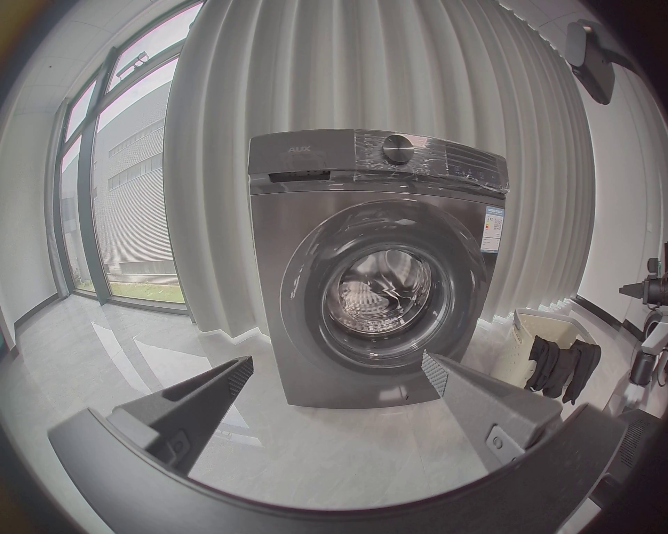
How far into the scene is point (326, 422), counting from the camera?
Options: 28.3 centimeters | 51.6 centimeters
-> 51.6 centimeters
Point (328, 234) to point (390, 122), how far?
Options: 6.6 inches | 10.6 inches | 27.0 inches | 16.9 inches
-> 27.0 inches
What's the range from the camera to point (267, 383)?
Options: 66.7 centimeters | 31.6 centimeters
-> 66.7 centimeters
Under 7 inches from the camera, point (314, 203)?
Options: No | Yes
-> No
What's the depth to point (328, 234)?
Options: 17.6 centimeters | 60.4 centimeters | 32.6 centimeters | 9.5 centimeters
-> 32.6 centimeters
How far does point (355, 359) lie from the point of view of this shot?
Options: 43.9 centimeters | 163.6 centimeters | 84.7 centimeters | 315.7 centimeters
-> 43.9 centimeters
